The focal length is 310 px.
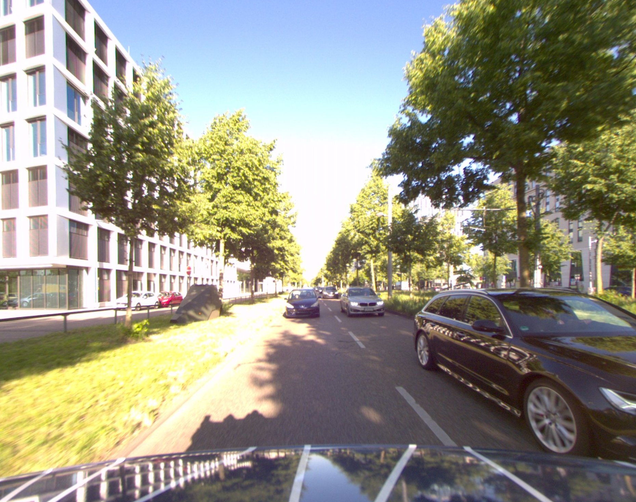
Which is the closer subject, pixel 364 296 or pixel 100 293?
pixel 364 296

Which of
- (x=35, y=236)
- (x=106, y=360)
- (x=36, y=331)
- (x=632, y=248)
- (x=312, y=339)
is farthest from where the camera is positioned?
(x=632, y=248)

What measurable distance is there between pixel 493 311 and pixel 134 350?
774 centimetres

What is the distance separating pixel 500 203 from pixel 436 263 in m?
12.3

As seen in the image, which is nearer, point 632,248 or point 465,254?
point 632,248

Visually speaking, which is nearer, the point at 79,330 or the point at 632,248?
the point at 79,330

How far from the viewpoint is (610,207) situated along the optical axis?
787 inches

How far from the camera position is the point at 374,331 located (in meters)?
10.7

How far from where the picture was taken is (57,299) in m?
22.0

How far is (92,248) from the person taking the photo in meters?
24.6

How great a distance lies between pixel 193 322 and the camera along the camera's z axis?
12723 mm

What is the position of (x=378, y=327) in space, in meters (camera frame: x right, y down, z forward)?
(2.38, 3.01, 11.99)

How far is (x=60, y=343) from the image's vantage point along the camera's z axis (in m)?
7.99

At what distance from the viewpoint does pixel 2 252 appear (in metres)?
22.1

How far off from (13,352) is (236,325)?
6.79m

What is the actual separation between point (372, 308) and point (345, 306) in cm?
145

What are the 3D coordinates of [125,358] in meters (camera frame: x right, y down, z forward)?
(-4.25, 2.37, 6.47)

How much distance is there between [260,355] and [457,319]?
4.79 meters

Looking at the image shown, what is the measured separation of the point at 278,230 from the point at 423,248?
12820 mm

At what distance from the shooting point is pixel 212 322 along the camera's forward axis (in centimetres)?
1378

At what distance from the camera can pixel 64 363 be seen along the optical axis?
6005mm

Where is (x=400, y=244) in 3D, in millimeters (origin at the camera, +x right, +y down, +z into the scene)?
(4696, -302, 18175)

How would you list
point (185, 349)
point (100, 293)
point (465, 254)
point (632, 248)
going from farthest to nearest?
point (465, 254) > point (632, 248) > point (100, 293) > point (185, 349)
